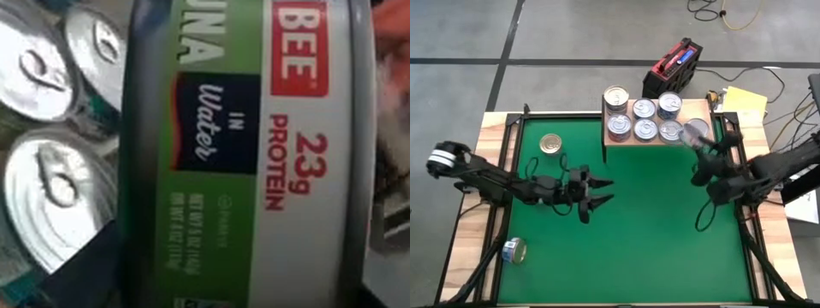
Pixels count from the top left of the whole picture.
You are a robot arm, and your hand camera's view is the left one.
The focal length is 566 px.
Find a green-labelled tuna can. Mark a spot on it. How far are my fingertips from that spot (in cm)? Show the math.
Where the fingertips would meet: pixel (228, 249), depth ≈ 10.9 cm
Green-labelled tuna can: pixel (248, 149), depth ≈ 7.5 cm
Forward = object depth - fingertip depth = 7.5 - 10.9 = -3.4 cm
Right of the fingertips ≈ -0.1 cm
Down from the fingertips ≈ -1.9 cm
Straight-line distance = √(forward² + right² + down²) = √((-3.4)² + (-0.1)² + (-1.9)²) = 3.9 cm
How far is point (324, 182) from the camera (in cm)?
7.5
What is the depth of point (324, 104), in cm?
7.6
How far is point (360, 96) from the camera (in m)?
0.076
